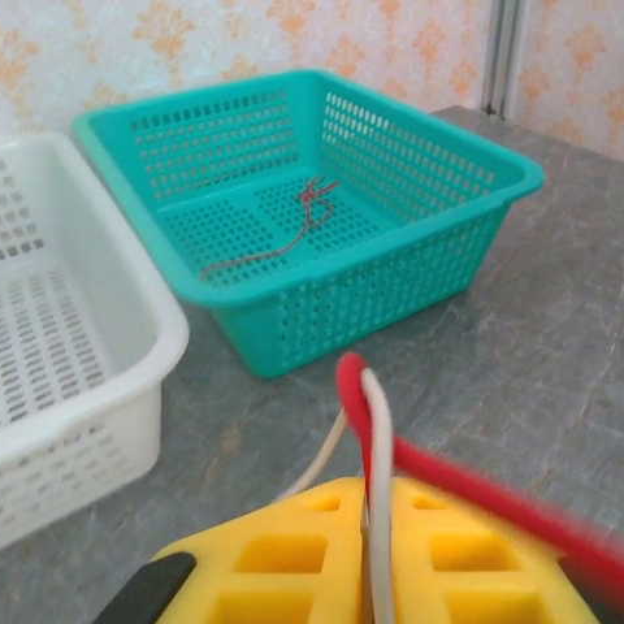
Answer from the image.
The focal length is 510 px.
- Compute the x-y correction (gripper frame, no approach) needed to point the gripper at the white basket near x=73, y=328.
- Left 230 millimetres, down 106 millimetres
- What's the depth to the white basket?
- 386 millimetres
